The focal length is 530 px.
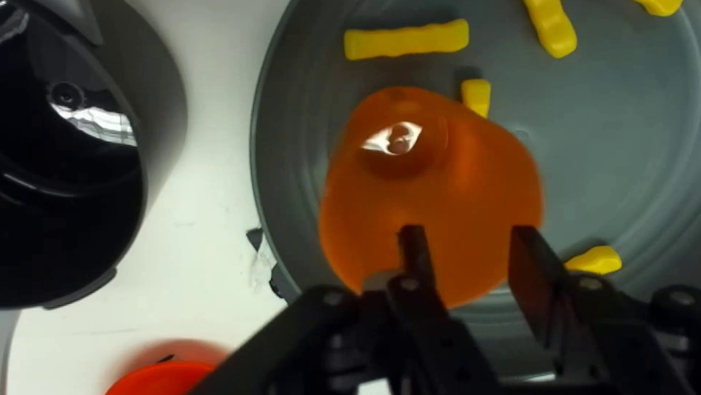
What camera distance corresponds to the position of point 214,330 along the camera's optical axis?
0.305 meters

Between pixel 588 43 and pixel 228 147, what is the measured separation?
0.174m

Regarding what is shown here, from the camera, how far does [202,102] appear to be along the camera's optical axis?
244 mm

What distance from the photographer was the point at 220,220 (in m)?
0.273

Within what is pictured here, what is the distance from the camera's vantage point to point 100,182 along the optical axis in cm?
25.9

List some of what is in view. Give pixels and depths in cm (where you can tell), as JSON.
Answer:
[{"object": "cup", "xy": [439, 198]}, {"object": "black pot", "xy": [161, 104], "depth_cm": 20.4}]

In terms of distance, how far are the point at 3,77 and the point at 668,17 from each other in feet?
0.972

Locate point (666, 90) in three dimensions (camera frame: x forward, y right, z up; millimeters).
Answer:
(250, 152, 52)

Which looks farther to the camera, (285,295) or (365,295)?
(285,295)

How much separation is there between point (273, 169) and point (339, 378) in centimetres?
13.9

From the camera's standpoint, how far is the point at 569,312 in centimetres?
11.9

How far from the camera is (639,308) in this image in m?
0.121

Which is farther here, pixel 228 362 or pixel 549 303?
pixel 549 303

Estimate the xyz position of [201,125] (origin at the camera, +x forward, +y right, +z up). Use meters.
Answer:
(0.249, -0.069, 0.034)

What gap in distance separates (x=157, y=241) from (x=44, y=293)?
7.6 cm

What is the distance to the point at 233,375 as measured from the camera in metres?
0.096

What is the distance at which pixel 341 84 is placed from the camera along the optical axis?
241 millimetres

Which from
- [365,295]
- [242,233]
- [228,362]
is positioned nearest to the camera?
[228,362]
